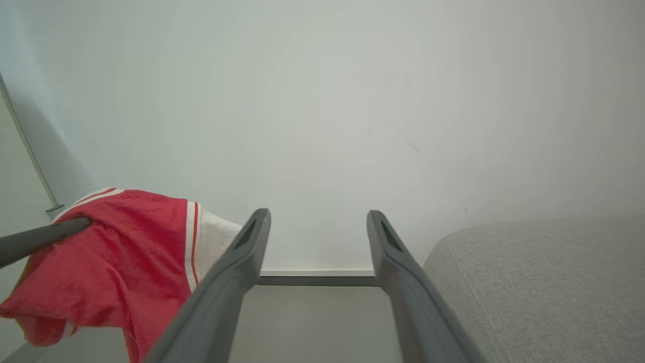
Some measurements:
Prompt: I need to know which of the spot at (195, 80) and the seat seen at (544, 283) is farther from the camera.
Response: The spot at (195, 80).

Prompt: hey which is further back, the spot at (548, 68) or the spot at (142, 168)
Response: The spot at (142, 168).

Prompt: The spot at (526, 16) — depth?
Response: 46.3 centimetres.

